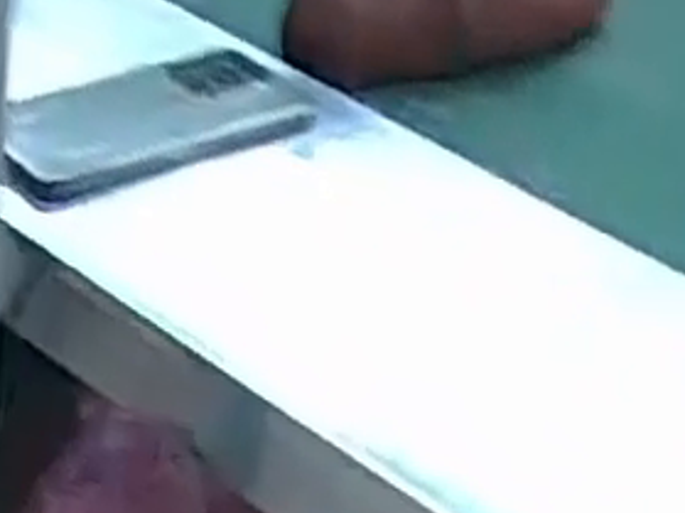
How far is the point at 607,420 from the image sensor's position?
0.78 meters

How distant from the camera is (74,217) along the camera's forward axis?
0.79 m

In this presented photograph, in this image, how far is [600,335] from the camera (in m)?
0.78

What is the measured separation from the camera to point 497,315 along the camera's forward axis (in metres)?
0.82

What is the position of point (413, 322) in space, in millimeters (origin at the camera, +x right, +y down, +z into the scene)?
(36, 34, 830)

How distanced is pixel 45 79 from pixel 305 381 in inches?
11.04

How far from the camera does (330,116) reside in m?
0.85

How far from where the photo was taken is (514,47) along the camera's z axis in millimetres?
1007

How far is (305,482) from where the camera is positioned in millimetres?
630

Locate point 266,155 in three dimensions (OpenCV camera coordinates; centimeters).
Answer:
(-4.0, -5.2, 83.4)

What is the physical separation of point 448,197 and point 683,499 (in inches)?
7.73

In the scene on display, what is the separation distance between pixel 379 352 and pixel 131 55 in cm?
27.1

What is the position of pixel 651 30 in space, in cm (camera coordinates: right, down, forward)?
(21.9, -16.0, 116.9)

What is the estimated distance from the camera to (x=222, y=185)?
819 millimetres

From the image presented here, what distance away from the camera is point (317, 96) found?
856 millimetres

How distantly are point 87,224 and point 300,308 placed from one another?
0.389 feet

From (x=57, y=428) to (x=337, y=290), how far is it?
0.976ft
